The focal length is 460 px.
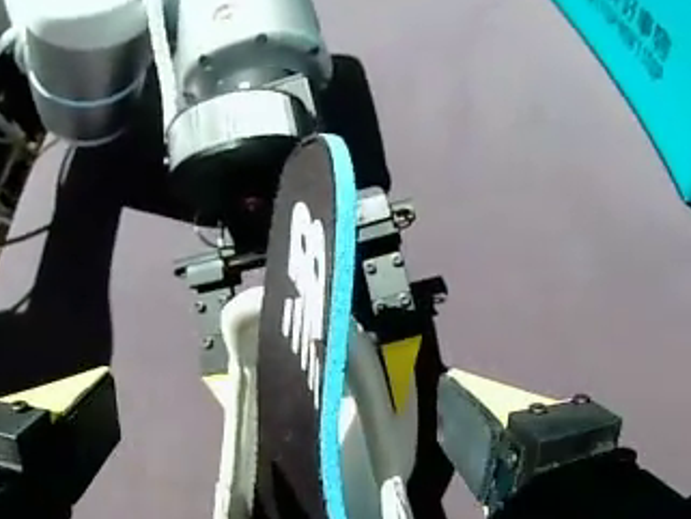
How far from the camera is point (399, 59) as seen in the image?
0.40 m

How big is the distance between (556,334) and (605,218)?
0.307ft

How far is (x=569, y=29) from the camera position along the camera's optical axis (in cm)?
37.9

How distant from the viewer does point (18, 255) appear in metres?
0.39

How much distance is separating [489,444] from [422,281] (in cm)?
20.6

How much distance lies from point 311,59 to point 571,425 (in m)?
0.23

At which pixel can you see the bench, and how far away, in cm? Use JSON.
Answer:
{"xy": [595, 309], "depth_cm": 25.5}

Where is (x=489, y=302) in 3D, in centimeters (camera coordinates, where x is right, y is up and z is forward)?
(9.1, -2.8, 27.4)

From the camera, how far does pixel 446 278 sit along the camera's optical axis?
0.29 meters

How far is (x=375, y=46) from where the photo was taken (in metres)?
0.42

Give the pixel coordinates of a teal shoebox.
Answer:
(681, 50)

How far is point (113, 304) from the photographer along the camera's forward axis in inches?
13.08

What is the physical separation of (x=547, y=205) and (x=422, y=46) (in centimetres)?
21.1

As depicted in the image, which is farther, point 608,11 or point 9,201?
point 9,201

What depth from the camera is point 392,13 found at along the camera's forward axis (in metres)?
0.44

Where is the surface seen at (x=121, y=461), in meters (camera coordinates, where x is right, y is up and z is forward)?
(-0.149, -0.146, 0.265)

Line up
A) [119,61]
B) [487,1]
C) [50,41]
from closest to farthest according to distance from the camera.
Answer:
[50,41]
[119,61]
[487,1]

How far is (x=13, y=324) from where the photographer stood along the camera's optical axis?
1.127ft

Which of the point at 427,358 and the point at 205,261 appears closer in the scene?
the point at 205,261
